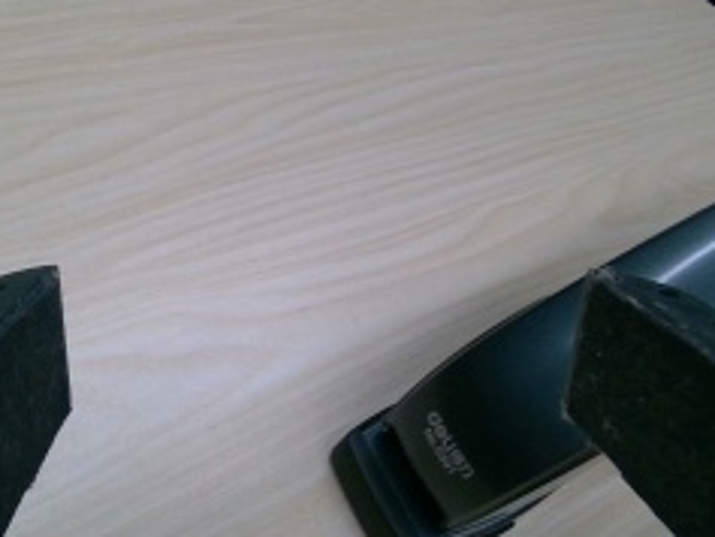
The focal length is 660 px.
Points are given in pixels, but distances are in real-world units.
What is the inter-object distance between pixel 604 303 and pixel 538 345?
84 mm

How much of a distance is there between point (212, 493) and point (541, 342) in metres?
0.11

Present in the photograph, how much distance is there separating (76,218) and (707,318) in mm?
218

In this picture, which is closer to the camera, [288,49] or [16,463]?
[16,463]

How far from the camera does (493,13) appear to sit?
0.46 meters

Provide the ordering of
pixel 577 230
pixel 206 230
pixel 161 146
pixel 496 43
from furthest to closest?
pixel 496 43 → pixel 577 230 → pixel 161 146 → pixel 206 230

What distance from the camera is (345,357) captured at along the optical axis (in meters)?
0.25

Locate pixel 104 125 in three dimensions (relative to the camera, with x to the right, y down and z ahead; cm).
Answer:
(-11.1, -6.3, 27.8)

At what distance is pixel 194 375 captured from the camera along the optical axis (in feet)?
0.72

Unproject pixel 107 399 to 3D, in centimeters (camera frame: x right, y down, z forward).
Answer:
(-8.2, 4.3, 20.4)

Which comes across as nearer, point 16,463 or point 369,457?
point 16,463

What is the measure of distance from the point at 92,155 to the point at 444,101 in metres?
0.20

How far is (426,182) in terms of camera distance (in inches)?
12.90

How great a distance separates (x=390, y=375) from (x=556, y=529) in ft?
0.26

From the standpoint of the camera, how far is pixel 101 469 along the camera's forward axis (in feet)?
0.62

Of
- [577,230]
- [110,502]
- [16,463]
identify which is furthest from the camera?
[577,230]

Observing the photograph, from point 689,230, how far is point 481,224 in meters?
0.13

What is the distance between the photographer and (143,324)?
226 millimetres

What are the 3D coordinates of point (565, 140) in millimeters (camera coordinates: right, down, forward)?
(116, -72, 393)

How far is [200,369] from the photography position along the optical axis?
223 millimetres

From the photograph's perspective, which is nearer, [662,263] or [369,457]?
[662,263]

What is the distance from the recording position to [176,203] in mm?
266

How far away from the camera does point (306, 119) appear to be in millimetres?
328
